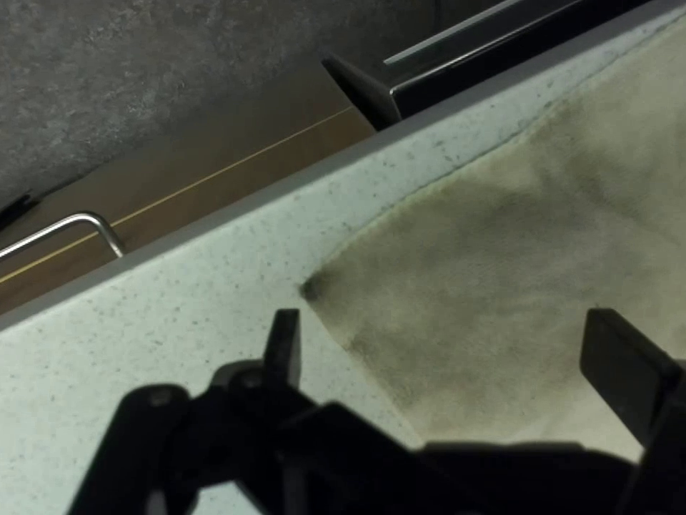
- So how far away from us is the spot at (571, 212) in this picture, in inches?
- 8.7 inches.
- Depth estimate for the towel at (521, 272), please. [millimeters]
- 231 millimeters.
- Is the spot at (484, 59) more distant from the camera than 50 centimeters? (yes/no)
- No.
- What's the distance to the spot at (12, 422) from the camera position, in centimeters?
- 24.2 centimeters.
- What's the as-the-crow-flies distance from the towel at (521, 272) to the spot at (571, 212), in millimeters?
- 33 millimeters.
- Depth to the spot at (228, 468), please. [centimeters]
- 11.6 centimeters.
